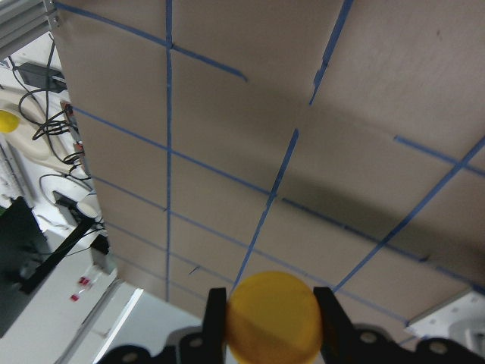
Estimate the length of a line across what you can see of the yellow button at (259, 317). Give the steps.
Real size ≈ 3.7 cm
Edges: (226, 317), (320, 317)
Size in the image = 320 - 226 = 94 px
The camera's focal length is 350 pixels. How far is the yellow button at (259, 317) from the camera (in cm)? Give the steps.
Distance from the camera = focal length * real size / size in the image = 350 * 3.7 / 94 = 13.8 cm
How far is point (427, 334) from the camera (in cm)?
86.8
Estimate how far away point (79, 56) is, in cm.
65.5
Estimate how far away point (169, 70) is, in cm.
59.8
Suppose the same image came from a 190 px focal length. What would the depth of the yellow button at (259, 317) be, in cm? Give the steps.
Distance from the camera = focal length * real size / size in the image = 190 * 3.7 / 94 = 7.5 cm
